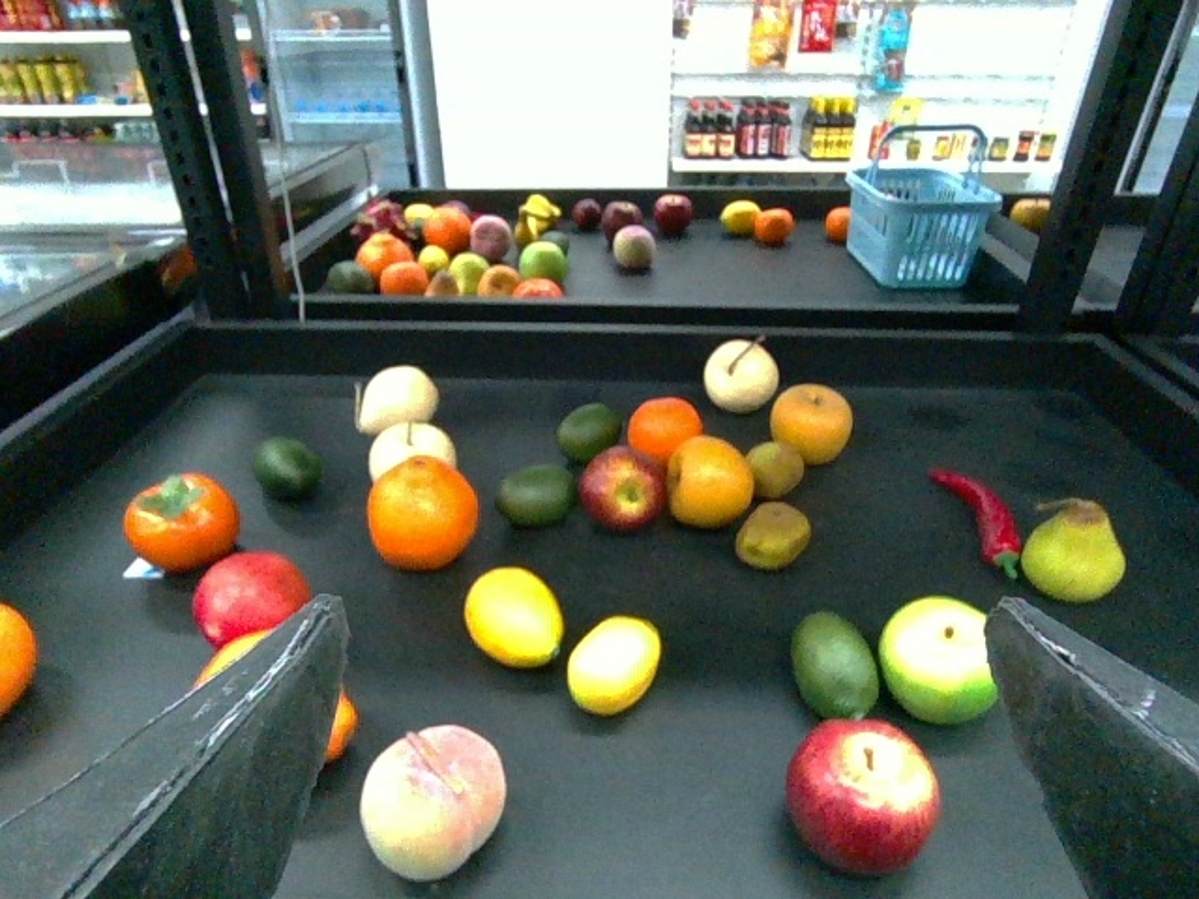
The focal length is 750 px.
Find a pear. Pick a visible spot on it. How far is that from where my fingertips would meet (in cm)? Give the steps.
Where the fingertips would meet: pixel (658, 626), depth ≈ 10.0 cm
Pear: pixel (1072, 551), depth ≈ 60.8 cm
Ahead = object depth − fingertip depth = 60.8 − 10.0 = 50.8 cm
Right of the fingertips ≈ 38.1 cm
Down from the fingertips ≈ 5.4 cm
Straight-line distance = √(ahead² + right² + down²) = √(50.8² + 38.1² + 5.4²) = 63.7 cm
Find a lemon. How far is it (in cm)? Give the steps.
Location: (617, 663)
Opposite edges: (614, 617), (614, 714)
Apparent size = 714 − 617 = 97 px
Real size ≈ 7.0 cm
Distance = focal length × real size / apparent size = 750 × 7.0 / 97 = 54.1 cm
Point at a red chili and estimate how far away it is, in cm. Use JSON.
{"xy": [984, 510], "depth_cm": 72.7}
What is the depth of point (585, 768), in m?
0.505
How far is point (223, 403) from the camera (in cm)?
96.8
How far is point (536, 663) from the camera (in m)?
0.552
